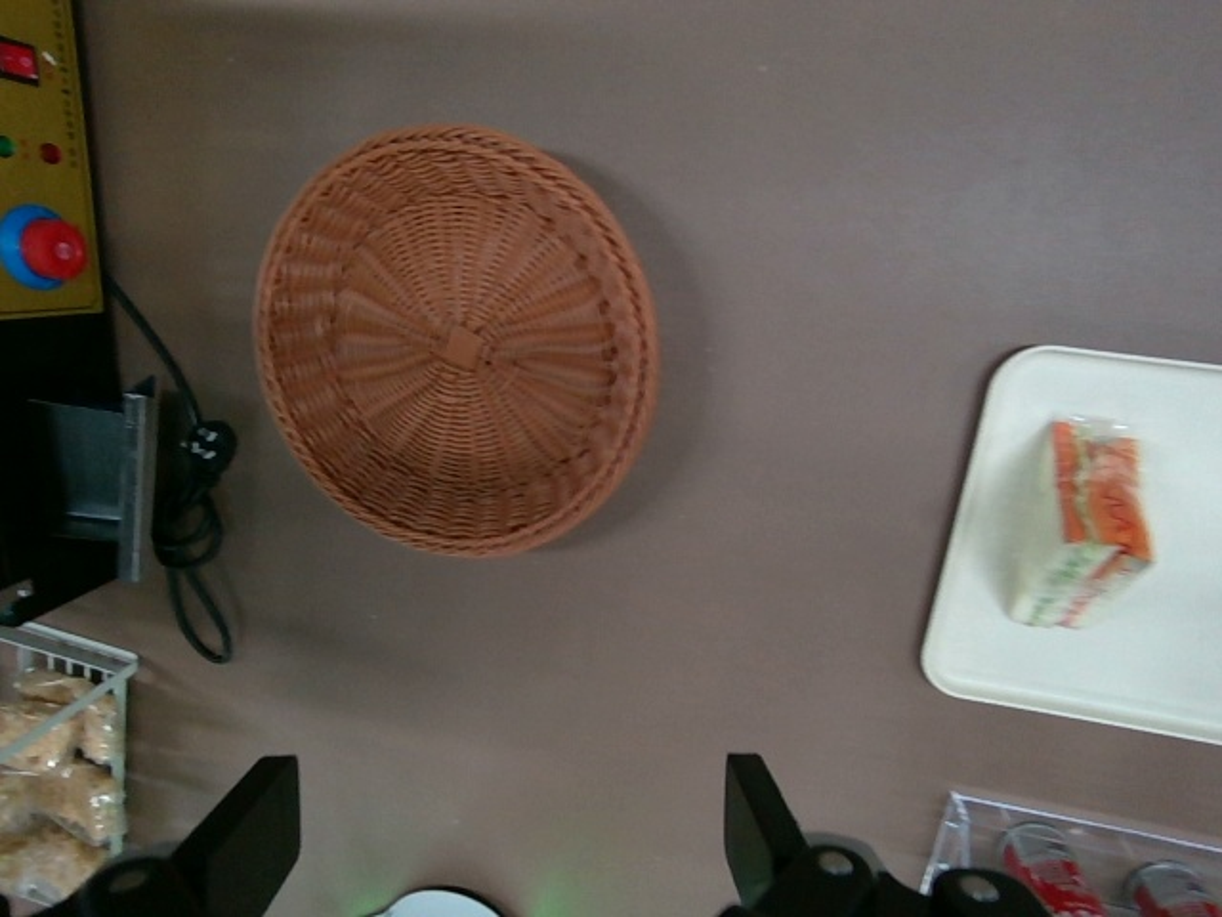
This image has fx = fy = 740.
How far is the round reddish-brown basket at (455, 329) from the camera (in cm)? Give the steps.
Real size ≈ 28.9 cm
Edges: (457, 127), (457, 553)
Size in pixels = 553 - 127 = 426 px
Depth = focal length * real size / size in pixels = 740 * 28.9 / 426 = 50.2 cm
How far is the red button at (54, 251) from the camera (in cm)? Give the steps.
Real size ≈ 4.1 cm
Edges: (54, 218), (54, 277)
Size in pixels = 277 - 218 = 59 px
Depth = focal length * real size / size in pixels = 740 * 4.1 / 59 = 51.4 cm
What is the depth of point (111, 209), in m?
0.580
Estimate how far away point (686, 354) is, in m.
0.531
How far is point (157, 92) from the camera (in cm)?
54.8
